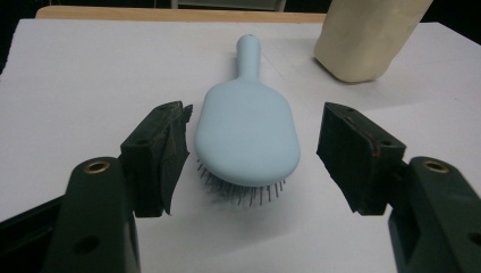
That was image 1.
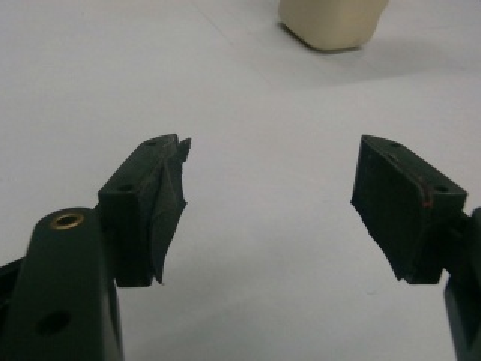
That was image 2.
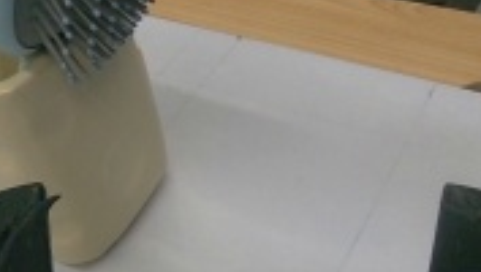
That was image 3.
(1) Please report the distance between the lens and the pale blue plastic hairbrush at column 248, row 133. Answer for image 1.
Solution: 16.5 centimeters or so.
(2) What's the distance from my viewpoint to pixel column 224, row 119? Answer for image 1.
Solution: 17.3 centimeters from the camera.
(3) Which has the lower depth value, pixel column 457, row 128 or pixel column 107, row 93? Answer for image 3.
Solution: The nearer one is pixel column 107, row 93.
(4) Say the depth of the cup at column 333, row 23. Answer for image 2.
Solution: Somewhere near 28.4 centimeters.
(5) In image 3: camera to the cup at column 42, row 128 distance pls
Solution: 20.2 centimeters.
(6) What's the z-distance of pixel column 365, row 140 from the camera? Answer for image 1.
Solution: 8.1 centimeters or so.
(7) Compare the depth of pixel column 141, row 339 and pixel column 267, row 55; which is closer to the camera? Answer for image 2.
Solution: Pixel column 141, row 339 is nearer the lens.
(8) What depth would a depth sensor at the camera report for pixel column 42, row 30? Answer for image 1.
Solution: Around 28.5 centimeters.
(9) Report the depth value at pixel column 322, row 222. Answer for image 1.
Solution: The depth is 17.9 centimeters.
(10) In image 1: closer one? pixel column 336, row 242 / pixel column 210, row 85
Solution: Should be pixel column 336, row 242.
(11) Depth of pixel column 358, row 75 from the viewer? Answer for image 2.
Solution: Approximately 29.4 centimeters.
